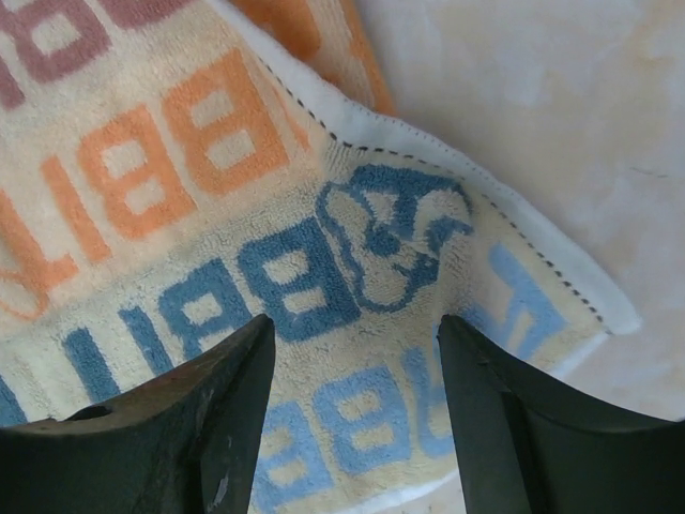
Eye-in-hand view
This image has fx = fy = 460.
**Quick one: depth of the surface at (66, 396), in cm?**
approximately 20.0 cm

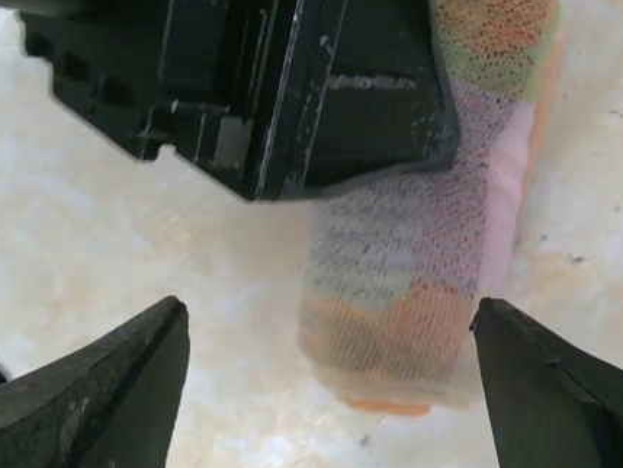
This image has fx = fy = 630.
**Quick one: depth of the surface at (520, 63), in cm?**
approximately 16.4 cm

